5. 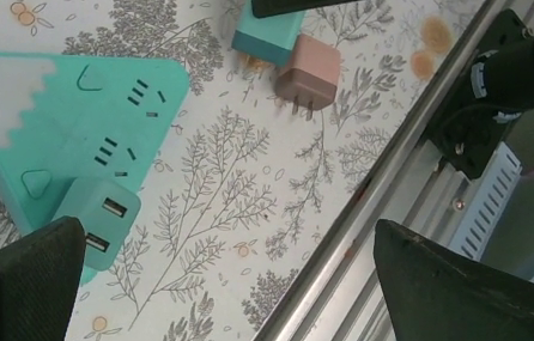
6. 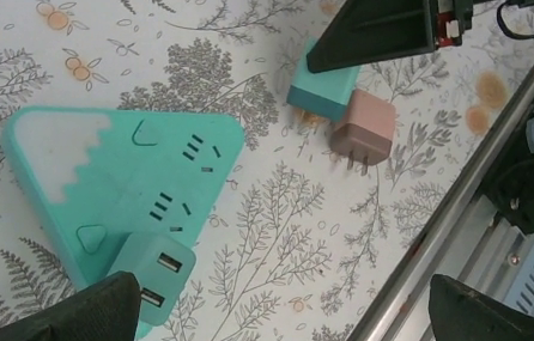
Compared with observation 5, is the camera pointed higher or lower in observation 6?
higher

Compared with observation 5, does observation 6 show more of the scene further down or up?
up

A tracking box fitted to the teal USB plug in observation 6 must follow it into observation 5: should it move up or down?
up

